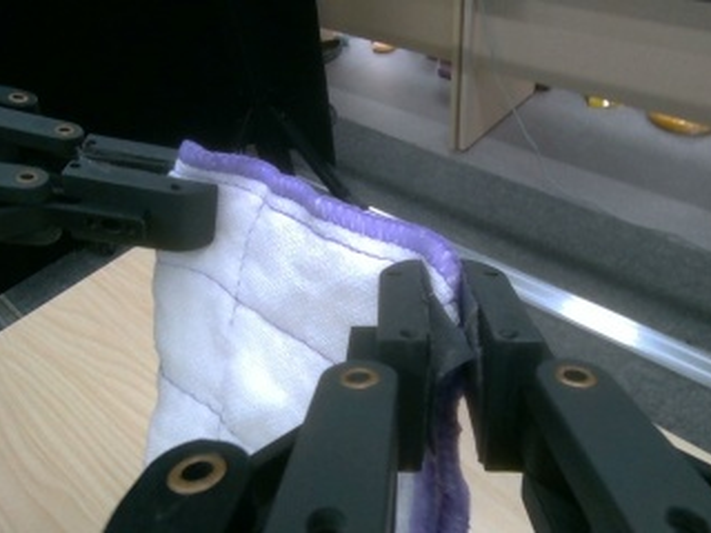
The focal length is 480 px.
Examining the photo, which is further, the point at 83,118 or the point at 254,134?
the point at 254,134

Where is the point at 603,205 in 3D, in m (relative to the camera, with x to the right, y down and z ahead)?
(0.786, -0.194, 1.474)

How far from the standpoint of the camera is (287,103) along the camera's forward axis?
58.62 inches

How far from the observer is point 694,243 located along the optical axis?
1.32 metres

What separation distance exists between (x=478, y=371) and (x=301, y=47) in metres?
1.39

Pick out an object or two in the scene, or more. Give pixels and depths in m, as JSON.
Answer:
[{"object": "cloth", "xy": [281, 292], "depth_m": 0.134}]

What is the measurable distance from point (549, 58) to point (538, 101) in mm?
628

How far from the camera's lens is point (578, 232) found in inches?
55.25

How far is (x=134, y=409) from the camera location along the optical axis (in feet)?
1.47

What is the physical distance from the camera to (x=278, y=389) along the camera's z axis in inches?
5.33

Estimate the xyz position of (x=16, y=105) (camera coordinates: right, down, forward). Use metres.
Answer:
(-0.118, -0.057, 0.178)

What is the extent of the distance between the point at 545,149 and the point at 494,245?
1.818ft

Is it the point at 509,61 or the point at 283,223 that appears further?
the point at 509,61

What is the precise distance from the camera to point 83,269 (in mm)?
1503

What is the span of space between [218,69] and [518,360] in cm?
150.1

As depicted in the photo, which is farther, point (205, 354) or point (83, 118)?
point (83, 118)

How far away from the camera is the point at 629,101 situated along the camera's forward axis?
4.221 ft

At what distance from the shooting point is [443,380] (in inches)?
3.34
